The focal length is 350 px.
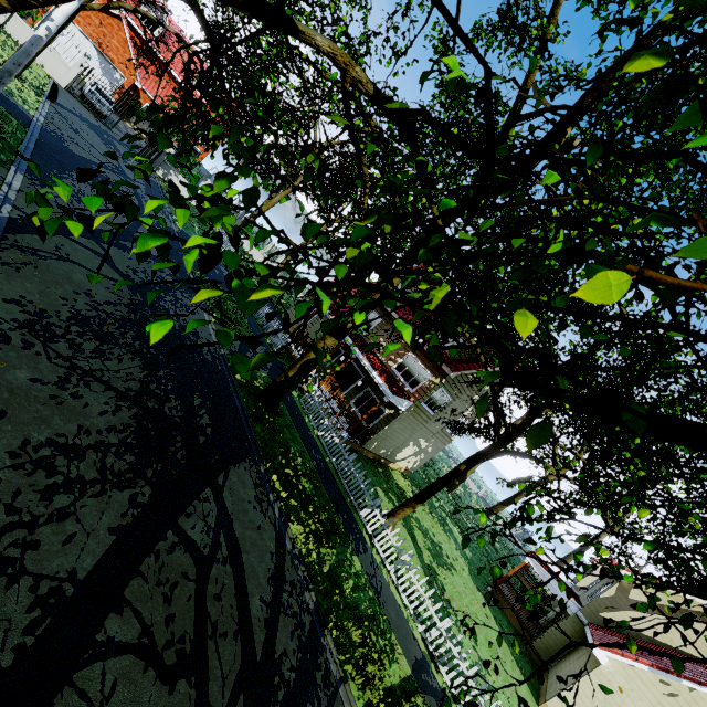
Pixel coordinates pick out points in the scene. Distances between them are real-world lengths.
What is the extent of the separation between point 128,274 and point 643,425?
1372cm

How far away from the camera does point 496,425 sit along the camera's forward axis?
44.6 ft

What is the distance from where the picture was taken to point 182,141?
31.4 ft

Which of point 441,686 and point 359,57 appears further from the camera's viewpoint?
point 441,686

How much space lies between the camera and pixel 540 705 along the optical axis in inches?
551

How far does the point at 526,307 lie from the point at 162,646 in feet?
20.6

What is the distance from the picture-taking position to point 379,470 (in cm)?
1934

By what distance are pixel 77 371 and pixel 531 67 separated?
27.7ft

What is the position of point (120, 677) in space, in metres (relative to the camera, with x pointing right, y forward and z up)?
(-2.79, 4.25, -3.89)

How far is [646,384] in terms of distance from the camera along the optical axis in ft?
31.8

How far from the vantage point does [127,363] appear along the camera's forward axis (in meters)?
8.45

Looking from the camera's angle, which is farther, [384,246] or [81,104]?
[81,104]

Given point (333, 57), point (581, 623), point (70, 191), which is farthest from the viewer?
point (581, 623)

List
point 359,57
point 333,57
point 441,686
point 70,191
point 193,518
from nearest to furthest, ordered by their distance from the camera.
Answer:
1. point 70,191
2. point 333,57
3. point 193,518
4. point 359,57
5. point 441,686

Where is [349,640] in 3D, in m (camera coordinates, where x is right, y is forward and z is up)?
(-0.09, 8.02, -6.51)

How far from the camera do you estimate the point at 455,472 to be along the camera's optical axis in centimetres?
1340

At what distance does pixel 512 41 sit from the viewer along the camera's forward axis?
1095cm

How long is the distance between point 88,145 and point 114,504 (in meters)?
20.5

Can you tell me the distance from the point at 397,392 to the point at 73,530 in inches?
529

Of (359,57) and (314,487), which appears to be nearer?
(359,57)

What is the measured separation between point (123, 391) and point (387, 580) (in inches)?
377

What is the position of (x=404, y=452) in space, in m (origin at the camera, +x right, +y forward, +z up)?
(3.10, 21.36, -5.97)

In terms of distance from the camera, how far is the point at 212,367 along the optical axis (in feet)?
39.5
